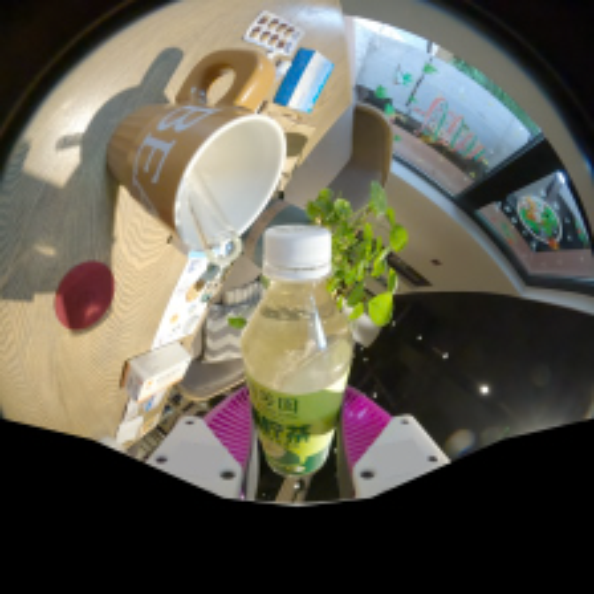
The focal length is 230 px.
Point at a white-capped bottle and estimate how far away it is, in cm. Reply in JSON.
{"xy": [295, 346], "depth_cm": 8.7}
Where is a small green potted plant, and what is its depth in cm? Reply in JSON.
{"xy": [359, 245], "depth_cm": 33.4}
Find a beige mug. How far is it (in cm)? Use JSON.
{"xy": [208, 165], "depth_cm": 14.3}
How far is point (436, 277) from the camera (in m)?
2.852
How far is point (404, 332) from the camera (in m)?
4.446
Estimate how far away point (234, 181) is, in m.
0.151
